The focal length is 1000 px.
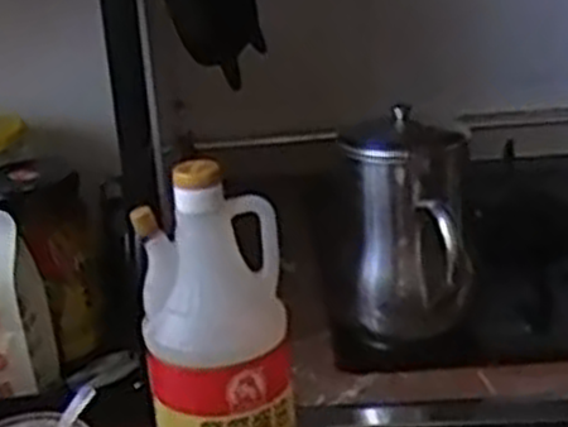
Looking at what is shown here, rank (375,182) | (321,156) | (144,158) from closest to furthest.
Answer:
(375,182)
(144,158)
(321,156)

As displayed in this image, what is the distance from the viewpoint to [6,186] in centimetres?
73.7

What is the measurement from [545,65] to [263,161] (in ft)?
1.17

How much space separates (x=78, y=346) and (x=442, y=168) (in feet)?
1.00

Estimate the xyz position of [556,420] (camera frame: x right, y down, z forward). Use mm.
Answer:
(185, 141, 717)

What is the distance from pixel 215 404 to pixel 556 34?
784 millimetres

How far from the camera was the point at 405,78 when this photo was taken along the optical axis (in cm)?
123.4

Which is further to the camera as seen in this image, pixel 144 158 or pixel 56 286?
pixel 144 158

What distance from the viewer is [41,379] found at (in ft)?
2.43

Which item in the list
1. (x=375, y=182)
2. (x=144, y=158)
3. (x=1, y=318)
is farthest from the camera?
(x=144, y=158)

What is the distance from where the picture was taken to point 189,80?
121.4cm

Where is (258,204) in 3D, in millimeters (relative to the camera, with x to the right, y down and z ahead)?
(-16, -6, 610)

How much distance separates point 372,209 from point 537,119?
1.720ft

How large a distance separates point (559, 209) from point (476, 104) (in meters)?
0.24

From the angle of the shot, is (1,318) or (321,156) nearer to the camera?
(1,318)

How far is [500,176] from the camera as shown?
1118 mm

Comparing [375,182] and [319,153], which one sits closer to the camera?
[375,182]

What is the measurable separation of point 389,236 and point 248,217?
0.21 meters

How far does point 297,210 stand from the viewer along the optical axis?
3.949 feet

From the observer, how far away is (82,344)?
0.77m

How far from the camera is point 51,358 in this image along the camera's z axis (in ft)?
2.44

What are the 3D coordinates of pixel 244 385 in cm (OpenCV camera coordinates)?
(-2.4, 10.2, 59.9)

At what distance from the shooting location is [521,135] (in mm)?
1235
